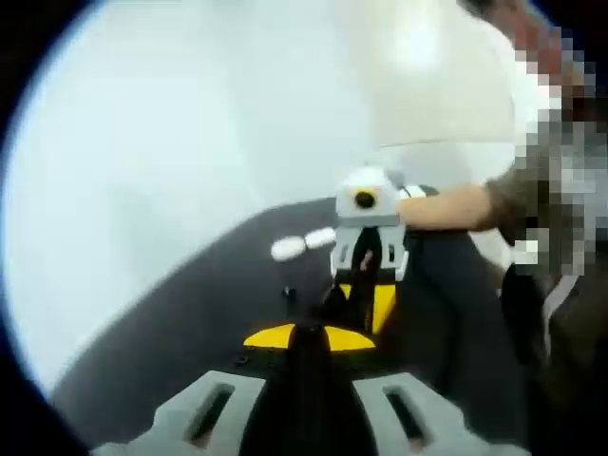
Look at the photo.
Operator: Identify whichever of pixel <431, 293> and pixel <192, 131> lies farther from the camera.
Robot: Pixel <192, 131>
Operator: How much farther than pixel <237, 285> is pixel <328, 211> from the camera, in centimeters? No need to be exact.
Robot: Approx. 26 centimeters
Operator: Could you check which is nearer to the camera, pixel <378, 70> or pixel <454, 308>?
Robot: Pixel <454, 308>
